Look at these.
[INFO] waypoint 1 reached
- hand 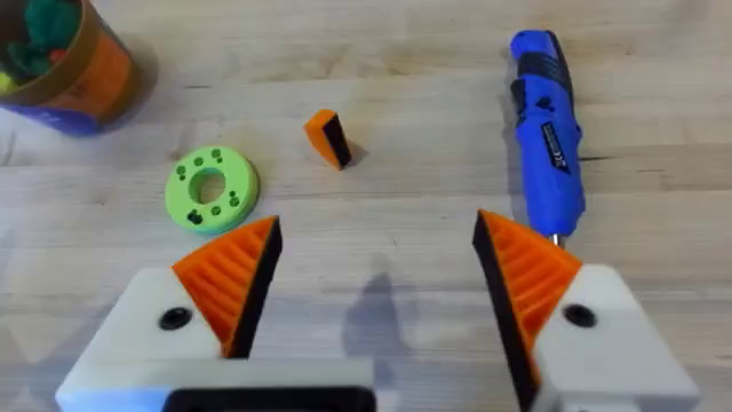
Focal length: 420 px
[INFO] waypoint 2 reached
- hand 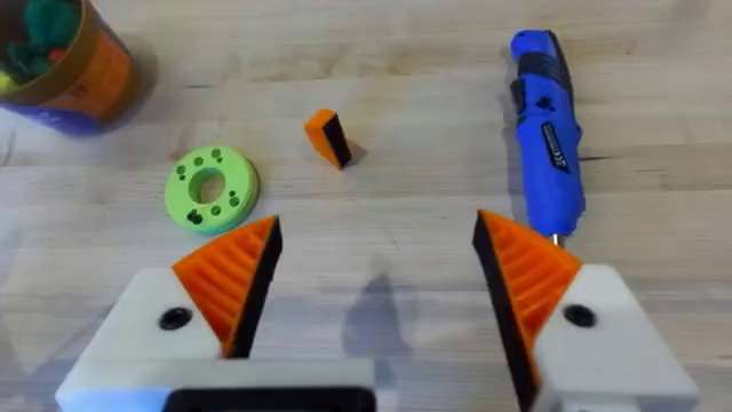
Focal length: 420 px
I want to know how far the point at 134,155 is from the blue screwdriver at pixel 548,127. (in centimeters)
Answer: 41.9 centimeters
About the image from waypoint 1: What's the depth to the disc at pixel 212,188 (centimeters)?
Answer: 42.4 centimeters
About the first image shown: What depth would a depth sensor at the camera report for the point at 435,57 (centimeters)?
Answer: 45.0 centimeters
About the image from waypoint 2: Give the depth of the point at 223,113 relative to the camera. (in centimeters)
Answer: 45.6 centimeters
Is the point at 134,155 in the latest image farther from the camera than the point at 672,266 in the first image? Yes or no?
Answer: yes
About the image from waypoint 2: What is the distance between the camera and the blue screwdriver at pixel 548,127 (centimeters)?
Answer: 36.5 centimeters
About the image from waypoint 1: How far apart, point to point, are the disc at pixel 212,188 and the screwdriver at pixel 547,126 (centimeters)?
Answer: 32.4 centimeters
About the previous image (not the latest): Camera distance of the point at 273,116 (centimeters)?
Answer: 44.9 centimeters
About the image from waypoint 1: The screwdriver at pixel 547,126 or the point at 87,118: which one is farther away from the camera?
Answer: the point at 87,118
